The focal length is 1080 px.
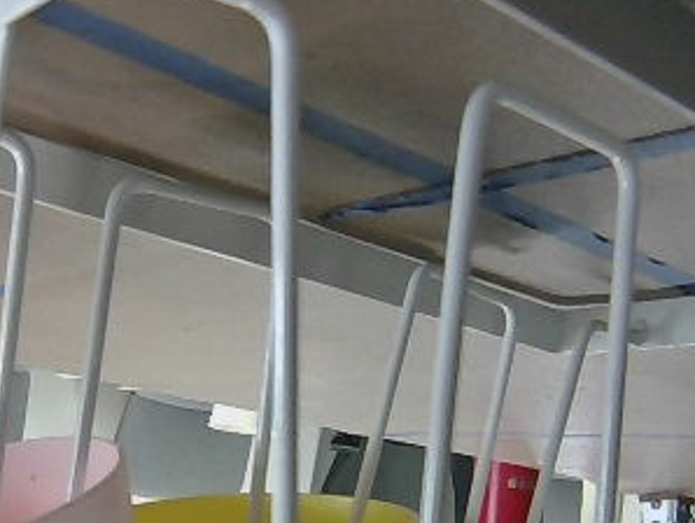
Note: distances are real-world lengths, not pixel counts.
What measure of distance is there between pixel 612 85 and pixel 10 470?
0.152 metres

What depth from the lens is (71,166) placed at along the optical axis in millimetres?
238

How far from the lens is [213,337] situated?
45.9cm

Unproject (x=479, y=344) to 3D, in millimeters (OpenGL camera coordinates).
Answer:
(48, -31, -409)

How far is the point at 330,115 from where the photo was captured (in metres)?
0.212

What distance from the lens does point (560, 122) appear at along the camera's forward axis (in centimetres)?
18.0

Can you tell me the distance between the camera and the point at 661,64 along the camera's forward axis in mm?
155

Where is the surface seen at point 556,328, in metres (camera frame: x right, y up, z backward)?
(0.064, -0.021, -0.346)

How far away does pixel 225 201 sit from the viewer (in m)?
0.231

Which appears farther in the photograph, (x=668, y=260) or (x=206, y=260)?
(x=206, y=260)

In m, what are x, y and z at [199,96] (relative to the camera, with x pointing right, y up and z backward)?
(-0.028, 0.031, -0.206)

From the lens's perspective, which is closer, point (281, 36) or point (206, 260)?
point (281, 36)

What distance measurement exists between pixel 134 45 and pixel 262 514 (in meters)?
0.144

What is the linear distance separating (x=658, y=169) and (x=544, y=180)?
0.076 ft

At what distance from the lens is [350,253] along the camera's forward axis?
0.290m

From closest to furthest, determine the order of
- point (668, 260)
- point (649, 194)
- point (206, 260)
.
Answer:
point (649, 194) < point (668, 260) < point (206, 260)

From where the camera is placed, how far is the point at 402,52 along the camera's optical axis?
0.606ft

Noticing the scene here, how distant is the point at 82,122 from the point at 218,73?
4.3cm

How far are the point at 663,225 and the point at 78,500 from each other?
0.151 meters

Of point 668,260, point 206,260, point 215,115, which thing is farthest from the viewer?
point 206,260

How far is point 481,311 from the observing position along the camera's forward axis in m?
0.320
